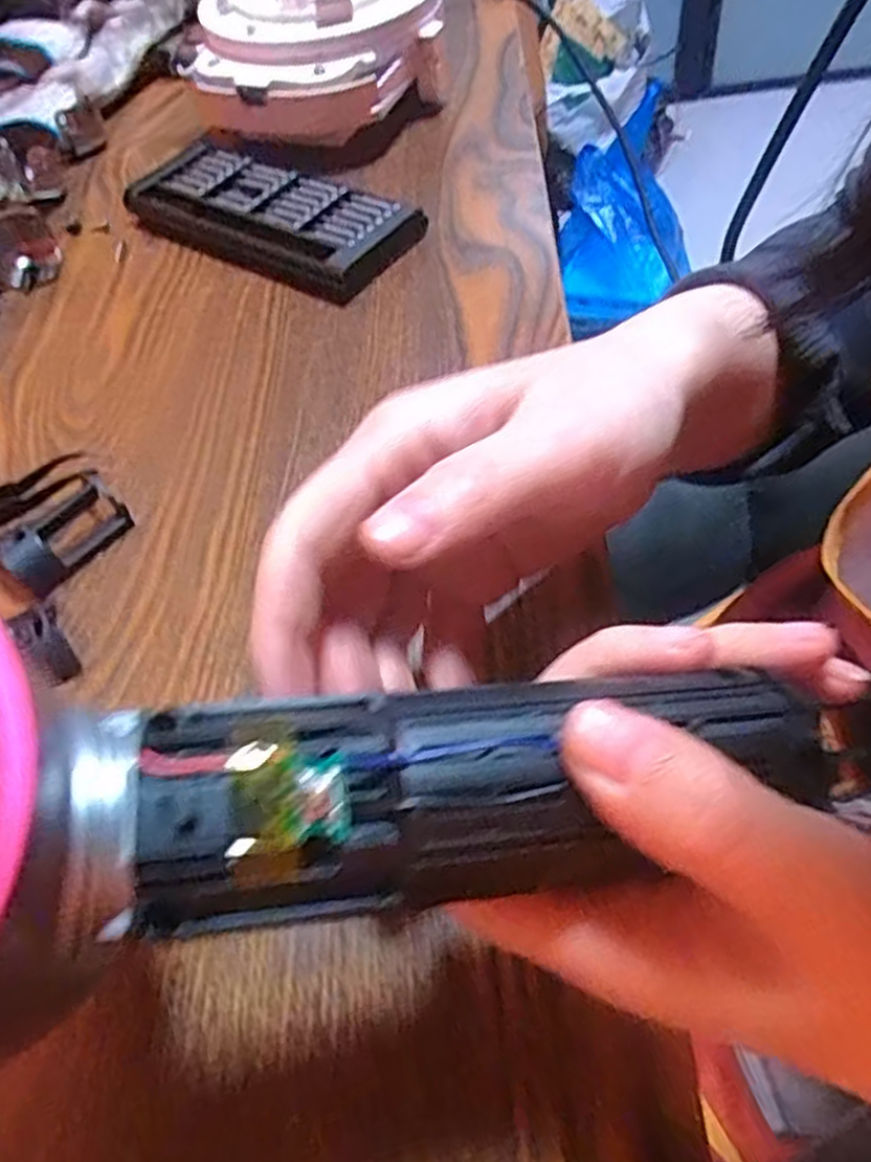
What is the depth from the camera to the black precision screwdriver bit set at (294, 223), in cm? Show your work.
Edge pixels: (144, 175), (395, 263)
True size across the line of sight ≈ 13.5 cm
Size in pixels = √((395 − 144)² + (263 − 175)²) = 266 px
Focal length ≈ 790 px
Depth = focal length × true size ÷ size in pixels = 790 × 13.5 ÷ 266 = 40.1 cm
